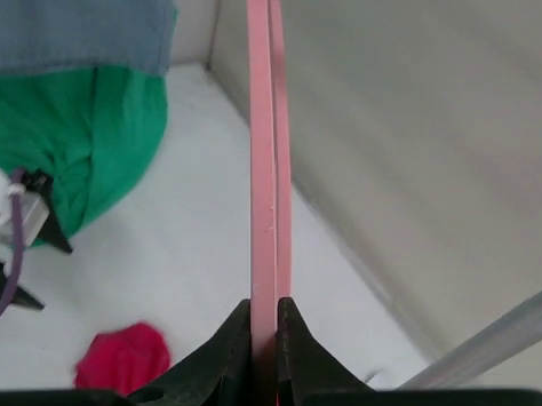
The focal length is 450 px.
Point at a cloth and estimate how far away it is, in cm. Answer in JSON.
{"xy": [126, 358], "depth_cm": 53.6}
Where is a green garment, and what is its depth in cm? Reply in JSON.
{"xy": [88, 127], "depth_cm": 71.2}
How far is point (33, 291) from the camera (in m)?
0.593
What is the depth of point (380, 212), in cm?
73.5
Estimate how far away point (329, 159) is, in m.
0.784
